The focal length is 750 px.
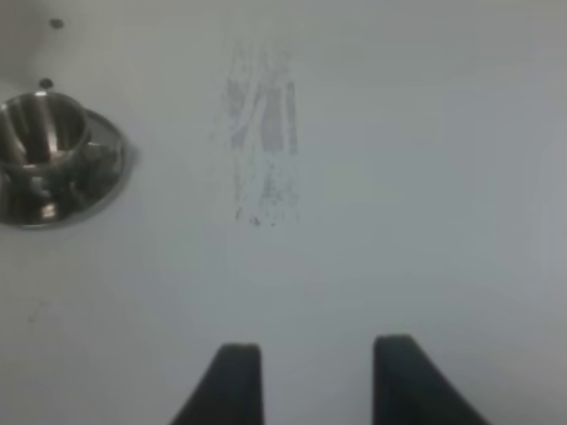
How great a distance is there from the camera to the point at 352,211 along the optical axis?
44.3 centimetres

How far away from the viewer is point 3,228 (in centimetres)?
43.0

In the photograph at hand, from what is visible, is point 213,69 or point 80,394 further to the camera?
point 213,69

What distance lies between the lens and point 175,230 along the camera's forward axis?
0.432m

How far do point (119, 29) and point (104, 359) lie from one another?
0.257m

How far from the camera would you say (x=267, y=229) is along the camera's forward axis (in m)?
0.434

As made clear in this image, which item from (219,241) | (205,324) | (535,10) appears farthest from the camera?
(535,10)

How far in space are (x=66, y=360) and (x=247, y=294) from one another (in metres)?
0.097

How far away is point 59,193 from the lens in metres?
0.426

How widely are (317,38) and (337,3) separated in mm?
43

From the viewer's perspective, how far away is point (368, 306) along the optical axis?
1.329ft

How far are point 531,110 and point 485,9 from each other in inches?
4.19

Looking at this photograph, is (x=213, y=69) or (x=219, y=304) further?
(x=213, y=69)

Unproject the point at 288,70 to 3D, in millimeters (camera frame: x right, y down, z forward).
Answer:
(3, -98, 516)

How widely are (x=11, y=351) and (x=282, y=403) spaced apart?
13.8 centimetres

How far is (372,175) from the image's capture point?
18.14 inches

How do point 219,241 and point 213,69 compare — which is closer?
point 219,241

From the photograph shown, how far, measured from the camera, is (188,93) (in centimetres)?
49.9

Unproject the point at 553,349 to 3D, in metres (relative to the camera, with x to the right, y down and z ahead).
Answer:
(0.139, 0.070, 0.394)

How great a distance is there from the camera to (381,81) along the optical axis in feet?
1.678

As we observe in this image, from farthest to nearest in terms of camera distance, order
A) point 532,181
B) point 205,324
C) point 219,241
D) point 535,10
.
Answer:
point 535,10 > point 532,181 > point 219,241 > point 205,324

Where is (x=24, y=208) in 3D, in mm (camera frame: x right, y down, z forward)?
(-145, -3, 423)

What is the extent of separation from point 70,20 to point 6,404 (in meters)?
0.482
